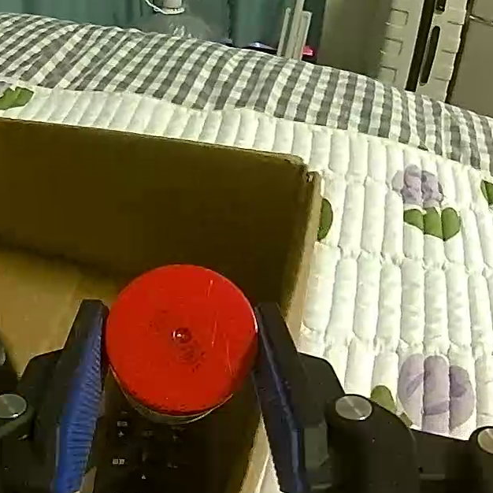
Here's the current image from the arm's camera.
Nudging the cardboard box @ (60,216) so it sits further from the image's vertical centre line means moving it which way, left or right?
left
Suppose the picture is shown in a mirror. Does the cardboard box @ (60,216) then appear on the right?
yes
